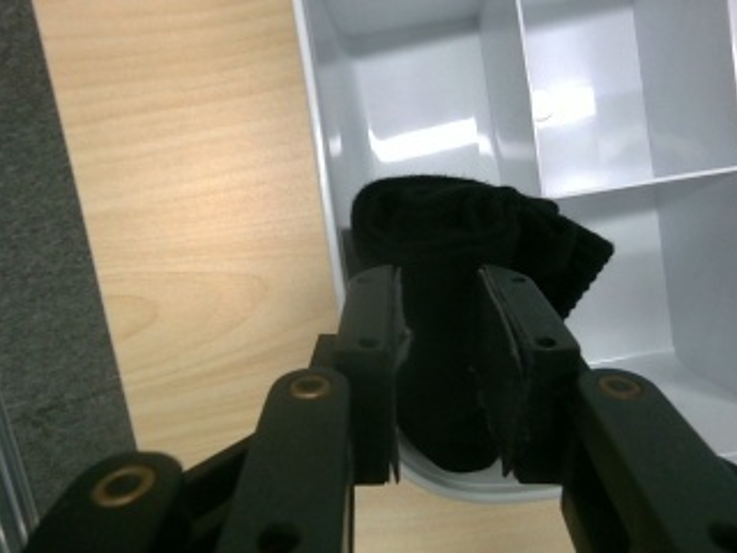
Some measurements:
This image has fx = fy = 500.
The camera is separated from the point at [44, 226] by 34.3 inches.
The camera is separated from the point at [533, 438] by 3.1 inches.
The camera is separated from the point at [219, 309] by 8.3 inches.
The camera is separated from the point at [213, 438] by 8.5 inches.
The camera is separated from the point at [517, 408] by 3.1 inches.
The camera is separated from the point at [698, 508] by 1.9 inches.
